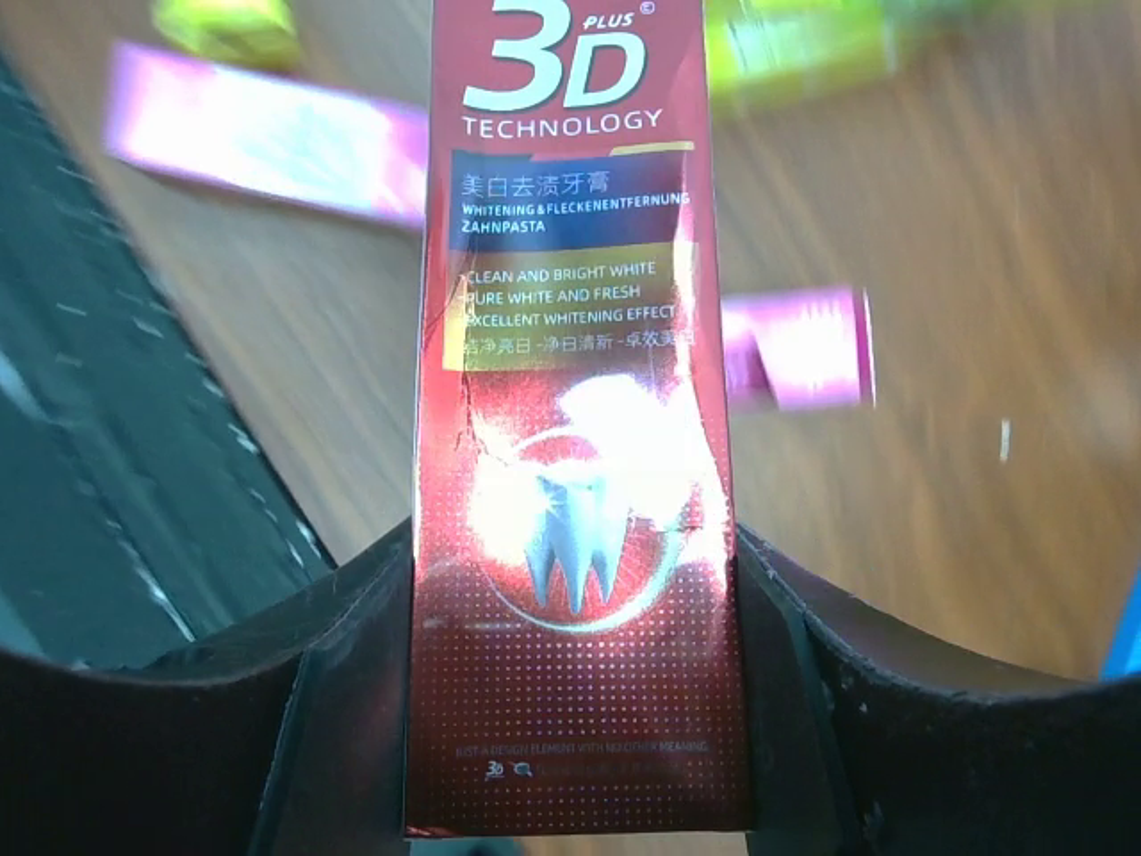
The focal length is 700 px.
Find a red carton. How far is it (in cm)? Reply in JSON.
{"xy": [580, 699], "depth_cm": 10.5}
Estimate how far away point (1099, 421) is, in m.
0.326
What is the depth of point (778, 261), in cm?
29.9
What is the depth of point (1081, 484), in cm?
32.9
